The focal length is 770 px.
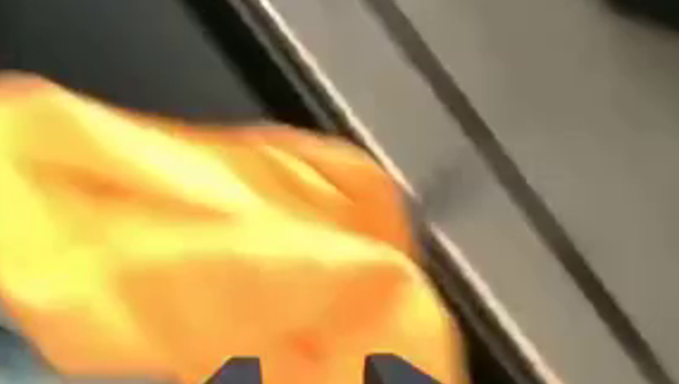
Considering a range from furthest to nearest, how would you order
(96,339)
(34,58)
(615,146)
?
(615,146), (34,58), (96,339)

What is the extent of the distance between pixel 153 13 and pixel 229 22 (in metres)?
0.046

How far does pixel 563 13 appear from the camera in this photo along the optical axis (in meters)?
2.162

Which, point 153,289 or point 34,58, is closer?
point 153,289

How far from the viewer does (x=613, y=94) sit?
7.052 ft

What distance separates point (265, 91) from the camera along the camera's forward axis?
1.467 feet

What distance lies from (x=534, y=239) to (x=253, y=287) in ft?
5.098

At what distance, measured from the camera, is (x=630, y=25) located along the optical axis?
7.567 ft

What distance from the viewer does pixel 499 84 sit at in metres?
1.919

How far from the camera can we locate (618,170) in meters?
2.044

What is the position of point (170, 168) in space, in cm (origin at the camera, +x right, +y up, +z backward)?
(-7.6, 1.0, -34.3)

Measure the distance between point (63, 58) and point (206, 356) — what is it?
0.174m

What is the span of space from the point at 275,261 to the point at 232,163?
0.212ft

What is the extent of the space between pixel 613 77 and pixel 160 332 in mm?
2054

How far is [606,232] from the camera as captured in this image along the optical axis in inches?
76.07

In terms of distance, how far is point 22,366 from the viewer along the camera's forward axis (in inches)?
12.18

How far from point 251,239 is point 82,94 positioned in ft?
0.425

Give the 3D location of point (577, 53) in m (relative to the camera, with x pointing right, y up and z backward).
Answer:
(0.607, 0.351, -2.133)

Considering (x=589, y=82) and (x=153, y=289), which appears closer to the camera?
(x=153, y=289)

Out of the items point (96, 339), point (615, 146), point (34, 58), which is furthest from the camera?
point (615, 146)

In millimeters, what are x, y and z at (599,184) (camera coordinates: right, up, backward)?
(626, 12, -1985)

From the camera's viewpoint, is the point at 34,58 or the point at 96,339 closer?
the point at 96,339

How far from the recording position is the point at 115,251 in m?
0.316
